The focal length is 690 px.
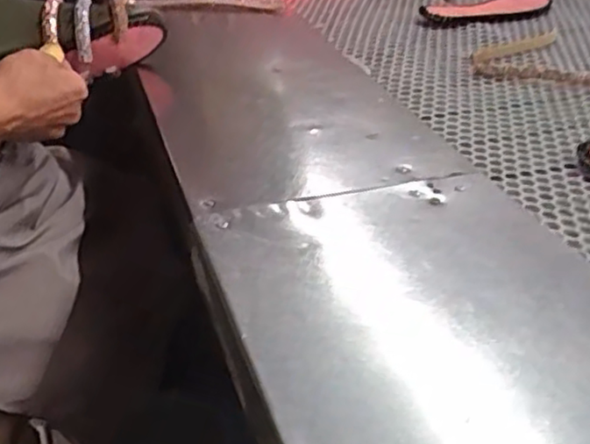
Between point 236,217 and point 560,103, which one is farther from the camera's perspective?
point 560,103

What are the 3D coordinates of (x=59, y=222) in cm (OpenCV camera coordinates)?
(-23.8, 0.0, 70.4)

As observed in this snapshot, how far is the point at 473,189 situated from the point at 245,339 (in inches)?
9.50

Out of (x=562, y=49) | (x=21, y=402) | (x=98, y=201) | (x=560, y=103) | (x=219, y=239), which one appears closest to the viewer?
(x=219, y=239)

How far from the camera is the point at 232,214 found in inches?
19.74

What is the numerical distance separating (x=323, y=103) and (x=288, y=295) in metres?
0.296

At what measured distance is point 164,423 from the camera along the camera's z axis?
126.4 cm

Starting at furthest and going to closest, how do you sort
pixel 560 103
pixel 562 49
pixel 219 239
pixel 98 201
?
pixel 98 201 > pixel 562 49 > pixel 560 103 > pixel 219 239

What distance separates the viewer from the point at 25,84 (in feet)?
1.988

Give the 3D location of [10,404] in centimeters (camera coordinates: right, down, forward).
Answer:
(-26.5, 17.0, 65.3)

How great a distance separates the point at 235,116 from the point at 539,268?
1.186 feet

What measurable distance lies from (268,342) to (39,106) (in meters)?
0.348

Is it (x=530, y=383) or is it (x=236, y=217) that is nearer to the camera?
(x=530, y=383)

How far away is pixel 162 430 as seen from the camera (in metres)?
1.264

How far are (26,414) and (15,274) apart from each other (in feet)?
0.458

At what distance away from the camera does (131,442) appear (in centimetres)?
126.4

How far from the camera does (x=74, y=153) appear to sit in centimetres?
92.0

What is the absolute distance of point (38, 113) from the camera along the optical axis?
0.613 m

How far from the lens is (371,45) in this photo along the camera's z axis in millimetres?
907

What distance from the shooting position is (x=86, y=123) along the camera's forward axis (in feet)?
2.858

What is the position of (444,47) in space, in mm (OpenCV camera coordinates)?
(197, -229, 909)

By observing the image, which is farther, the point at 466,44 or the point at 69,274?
the point at 466,44

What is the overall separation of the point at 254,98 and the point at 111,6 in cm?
17.6
